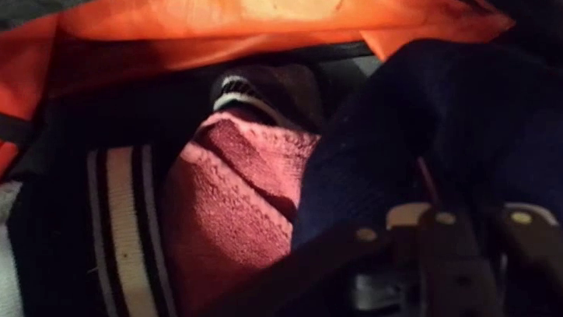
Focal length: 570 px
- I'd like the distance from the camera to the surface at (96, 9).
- approx. 30.0 cm
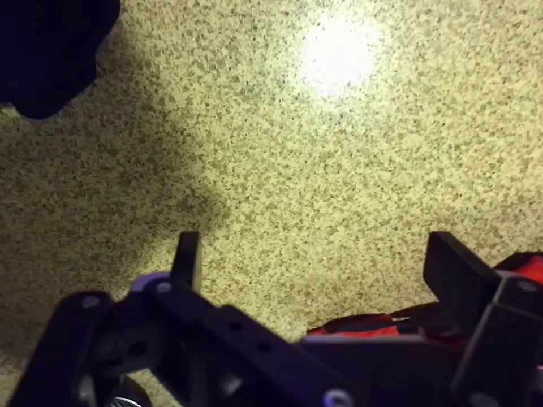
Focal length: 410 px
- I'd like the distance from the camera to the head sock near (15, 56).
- approx. 37.4 cm
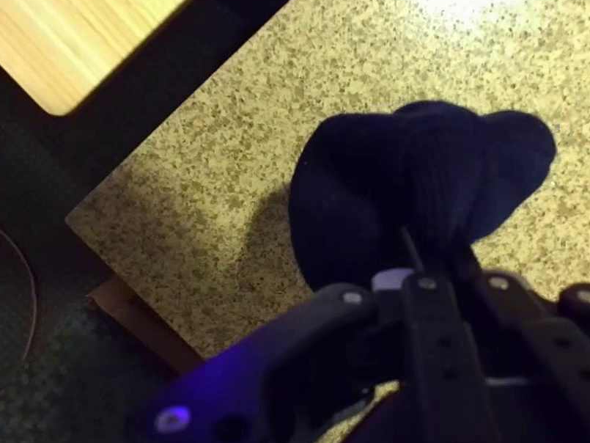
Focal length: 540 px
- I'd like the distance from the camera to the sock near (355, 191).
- approx. 17.8 cm
